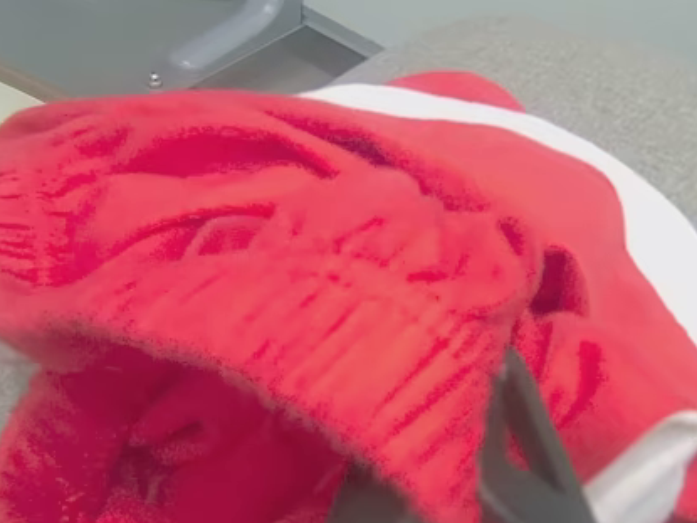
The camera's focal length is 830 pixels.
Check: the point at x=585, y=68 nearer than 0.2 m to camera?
No
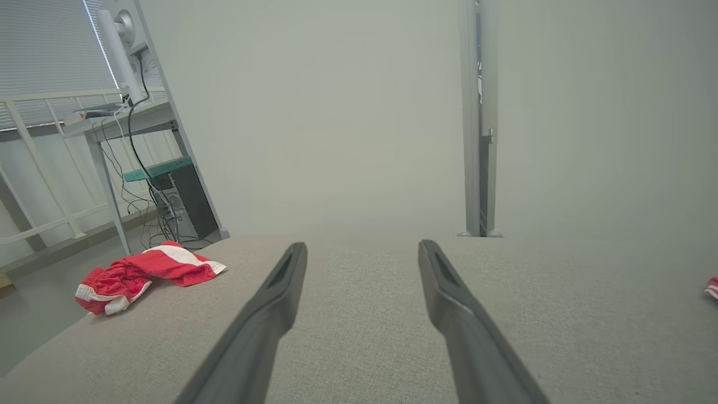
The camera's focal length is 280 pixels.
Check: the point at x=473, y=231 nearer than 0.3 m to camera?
No
